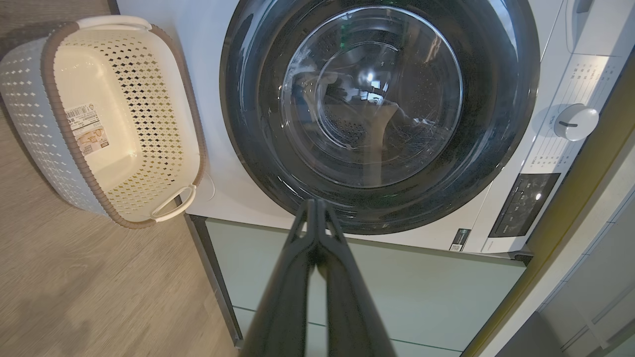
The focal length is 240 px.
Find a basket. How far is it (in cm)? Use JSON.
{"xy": [124, 98], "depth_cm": 45.7}
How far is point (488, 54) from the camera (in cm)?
32.2
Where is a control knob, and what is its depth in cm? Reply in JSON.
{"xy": [575, 121], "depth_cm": 34.1}
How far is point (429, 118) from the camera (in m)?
0.406
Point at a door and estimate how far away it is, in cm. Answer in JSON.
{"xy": [258, 148], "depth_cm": 45.4}
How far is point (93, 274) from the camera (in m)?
0.439
